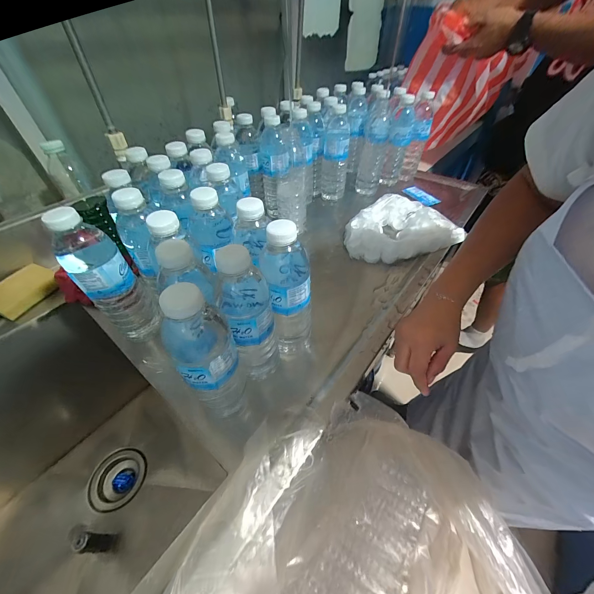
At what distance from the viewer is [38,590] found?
19.96 inches

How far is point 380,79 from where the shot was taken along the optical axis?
1114mm

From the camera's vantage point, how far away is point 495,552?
0.35 meters

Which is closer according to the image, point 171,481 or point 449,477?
point 449,477

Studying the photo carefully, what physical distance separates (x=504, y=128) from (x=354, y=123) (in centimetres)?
50.7

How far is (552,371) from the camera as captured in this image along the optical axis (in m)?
0.24

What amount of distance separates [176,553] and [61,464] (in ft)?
1.90

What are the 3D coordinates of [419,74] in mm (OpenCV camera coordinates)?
(347, -630, 750)

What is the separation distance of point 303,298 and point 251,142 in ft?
1.42

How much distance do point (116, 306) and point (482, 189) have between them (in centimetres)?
88.2

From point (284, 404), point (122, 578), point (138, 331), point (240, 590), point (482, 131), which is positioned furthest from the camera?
point (482, 131)

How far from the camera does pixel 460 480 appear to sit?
15.70 inches

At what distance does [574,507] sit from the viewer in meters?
0.36

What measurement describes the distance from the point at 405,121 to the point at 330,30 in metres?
0.49

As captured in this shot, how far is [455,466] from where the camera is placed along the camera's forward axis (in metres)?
0.41

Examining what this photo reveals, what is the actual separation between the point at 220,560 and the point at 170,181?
0.42 m

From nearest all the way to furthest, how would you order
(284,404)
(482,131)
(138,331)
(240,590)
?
1. (240,590)
2. (284,404)
3. (138,331)
4. (482,131)

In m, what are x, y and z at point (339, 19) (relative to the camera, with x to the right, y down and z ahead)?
(0.137, -0.894, 0.851)

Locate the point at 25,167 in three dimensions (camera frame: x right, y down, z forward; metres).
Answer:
(-0.554, -0.265, 0.541)

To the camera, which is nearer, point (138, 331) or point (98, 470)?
point (138, 331)

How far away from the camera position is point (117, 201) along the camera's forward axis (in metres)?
0.30

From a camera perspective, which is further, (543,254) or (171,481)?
(171,481)

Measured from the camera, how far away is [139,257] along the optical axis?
13.64 inches
